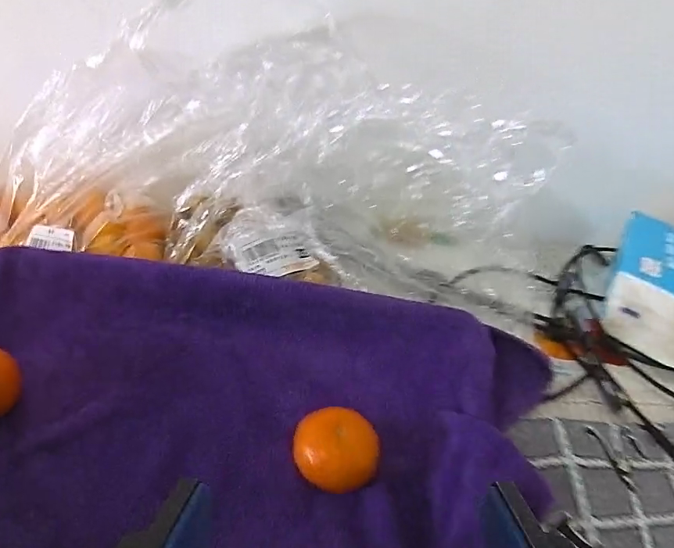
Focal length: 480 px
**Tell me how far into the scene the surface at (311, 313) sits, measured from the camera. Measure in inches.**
approximately 11.1 in

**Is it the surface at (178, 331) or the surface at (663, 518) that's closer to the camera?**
the surface at (663, 518)

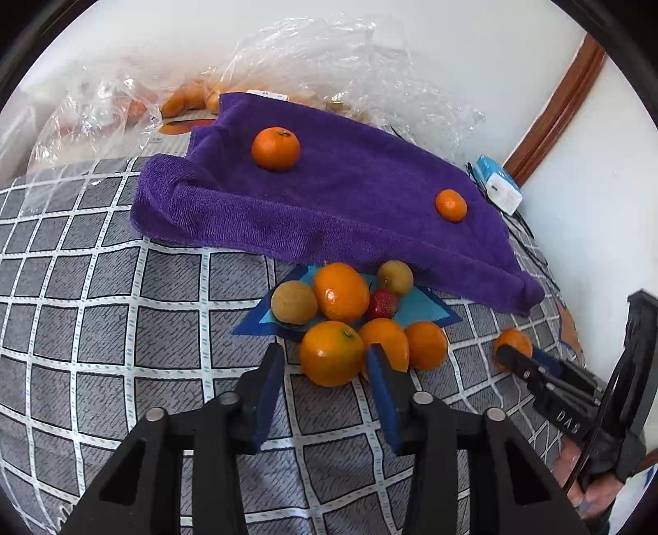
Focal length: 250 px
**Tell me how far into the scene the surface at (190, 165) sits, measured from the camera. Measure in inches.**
approximately 5.0 in

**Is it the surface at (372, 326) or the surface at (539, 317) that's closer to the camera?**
the surface at (372, 326)

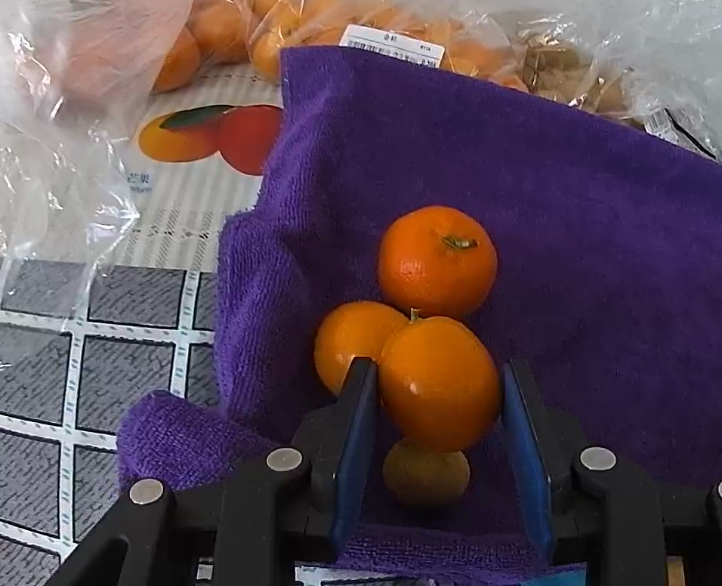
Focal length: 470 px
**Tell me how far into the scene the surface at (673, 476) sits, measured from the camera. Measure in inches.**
approximately 5.8 in

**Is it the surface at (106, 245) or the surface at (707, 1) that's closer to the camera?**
the surface at (106, 245)

